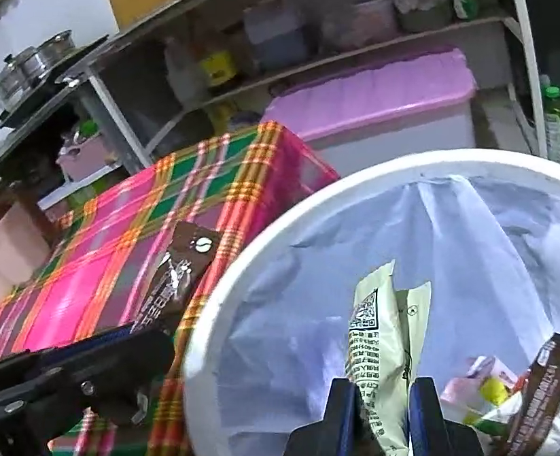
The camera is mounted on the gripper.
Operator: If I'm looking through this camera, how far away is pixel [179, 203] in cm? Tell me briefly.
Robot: The camera is separated from pixel [179, 203] by 41.0 cm.
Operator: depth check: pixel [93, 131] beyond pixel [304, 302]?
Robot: Yep.
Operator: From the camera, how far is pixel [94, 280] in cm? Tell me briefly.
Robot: Pixel [94, 280] appears at a camera distance of 38.6 cm.
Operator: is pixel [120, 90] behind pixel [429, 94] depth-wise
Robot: Yep.
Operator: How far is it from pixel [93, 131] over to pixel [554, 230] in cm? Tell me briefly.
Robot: The distance from pixel [93, 131] to pixel [554, 230] is 116.7 cm.
